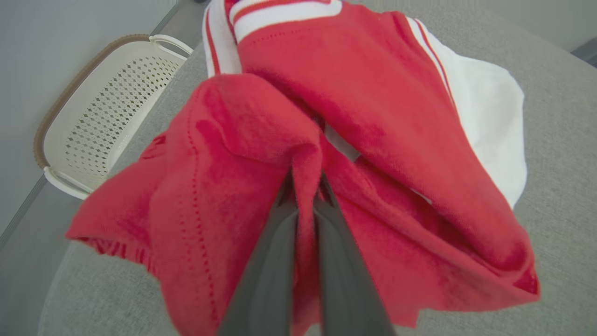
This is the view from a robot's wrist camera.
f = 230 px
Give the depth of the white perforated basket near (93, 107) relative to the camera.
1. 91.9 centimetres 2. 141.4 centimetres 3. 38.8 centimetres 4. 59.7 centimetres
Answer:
3
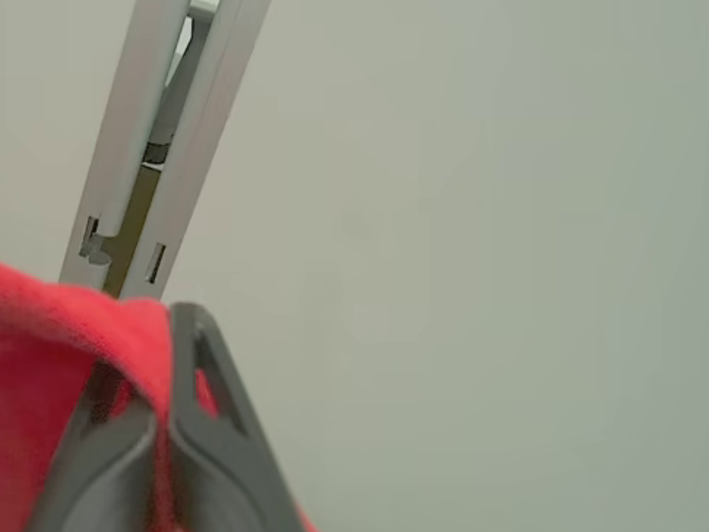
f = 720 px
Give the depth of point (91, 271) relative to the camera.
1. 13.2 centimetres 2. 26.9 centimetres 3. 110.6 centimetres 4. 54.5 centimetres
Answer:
4
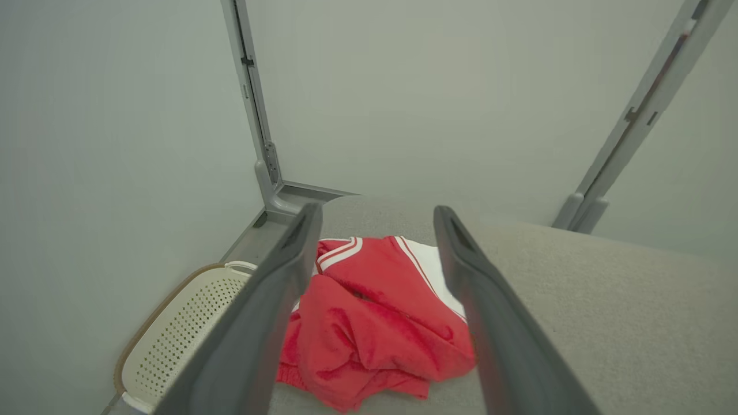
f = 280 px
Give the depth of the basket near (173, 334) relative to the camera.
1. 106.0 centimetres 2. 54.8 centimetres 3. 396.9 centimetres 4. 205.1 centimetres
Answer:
2
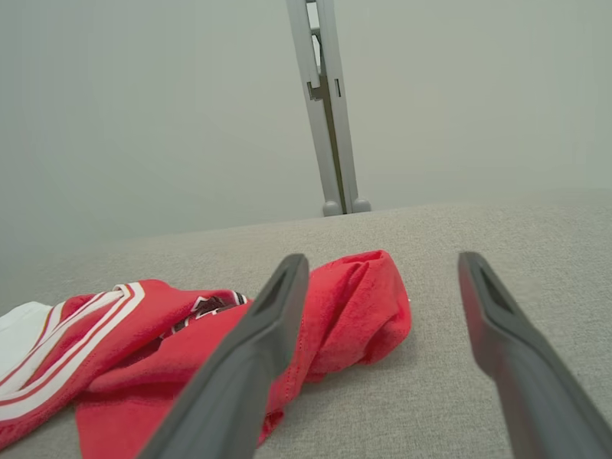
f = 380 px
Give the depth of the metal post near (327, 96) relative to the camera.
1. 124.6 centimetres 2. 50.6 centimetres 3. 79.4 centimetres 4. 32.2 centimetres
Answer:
3
